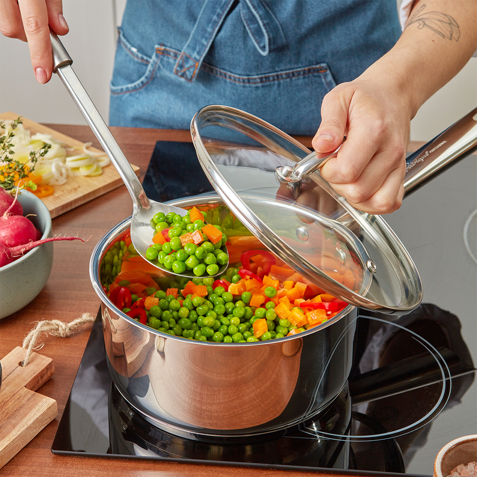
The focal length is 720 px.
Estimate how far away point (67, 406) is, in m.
0.507
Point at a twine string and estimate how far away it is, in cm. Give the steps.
Position in the image: (52, 331)
Endpoints: (23, 347), (90, 314)
Size in pixels = sqrt((90 - 23)^2 + (347 - 314)^2) = 75 px
Actual size ≈ 5.8 cm
Depth = focal length * actual size / size in pixels = 720 * 5.8 / 75 = 55.7 cm
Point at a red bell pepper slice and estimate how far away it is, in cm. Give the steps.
Position in the image: (263, 255)
Endpoints: (240, 256), (275, 262)
Size in pixels = sqrt((275 - 240)^2 + (262 - 256)^2) = 36 px
Actual size ≈ 2.9 cm
Depth = focal length * actual size / size in pixels = 720 * 2.9 / 36 = 58.0 cm
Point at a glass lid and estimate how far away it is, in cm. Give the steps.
Position in the image: (303, 212)
Endpoints: (194, 117), (412, 310)
Size in pixels = sqrt((412 - 194)^2 + (310 - 117)^2) = 291 px
Actual size ≈ 20.9 cm
Depth = focal length * actual size / size in pixels = 720 * 20.9 / 291 = 51.7 cm
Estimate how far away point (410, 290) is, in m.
0.507
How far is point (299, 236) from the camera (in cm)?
50.1
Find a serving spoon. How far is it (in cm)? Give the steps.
Position in the image: (118, 161)
Endpoints: (50, 31), (183, 275)
Size in pixels = sqrt((183 - 50)^2 + (275 - 31)^2) = 278 px
Actual size ≈ 21.7 cm
Depth = focal length * actual size / size in pixels = 720 * 21.7 / 278 = 56.2 cm
